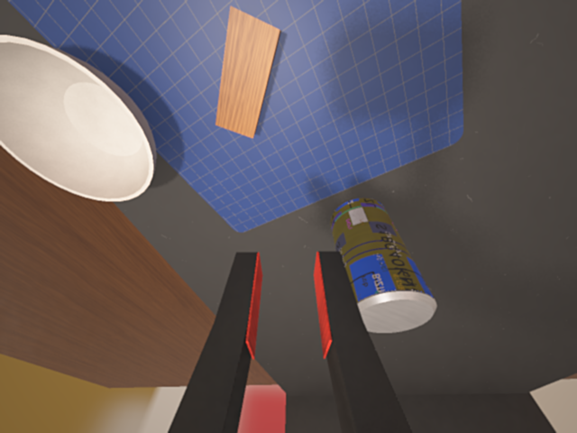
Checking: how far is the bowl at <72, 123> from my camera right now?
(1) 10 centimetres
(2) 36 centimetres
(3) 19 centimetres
(3) 19 centimetres
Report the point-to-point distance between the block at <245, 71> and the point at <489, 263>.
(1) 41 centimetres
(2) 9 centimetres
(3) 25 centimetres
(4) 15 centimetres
(1) 41 centimetres
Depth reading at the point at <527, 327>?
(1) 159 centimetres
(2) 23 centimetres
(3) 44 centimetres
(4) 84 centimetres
(3) 44 centimetres
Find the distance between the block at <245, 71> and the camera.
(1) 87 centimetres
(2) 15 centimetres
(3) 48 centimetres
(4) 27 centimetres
(2) 15 centimetres
